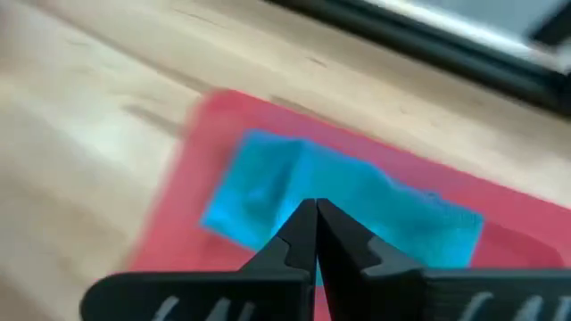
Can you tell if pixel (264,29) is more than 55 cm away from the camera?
no
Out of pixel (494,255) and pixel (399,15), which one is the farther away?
Pixel (399,15) is more distant.
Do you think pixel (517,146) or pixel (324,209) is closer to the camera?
Closer: pixel (324,209)
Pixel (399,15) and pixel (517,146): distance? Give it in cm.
Close to 12.9 cm.
